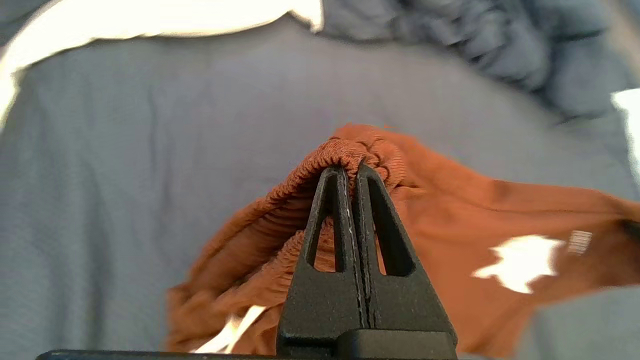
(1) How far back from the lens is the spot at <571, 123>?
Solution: It's roughly 0.907 m from the lens.
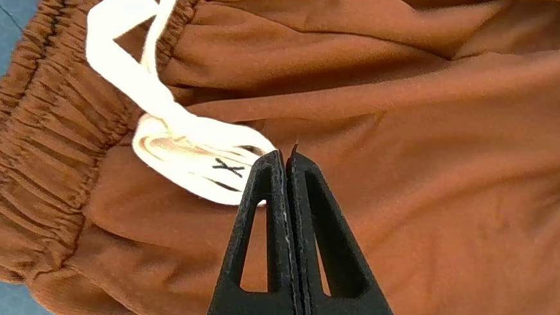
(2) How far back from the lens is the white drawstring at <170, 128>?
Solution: It's roughly 0.136 m from the lens.
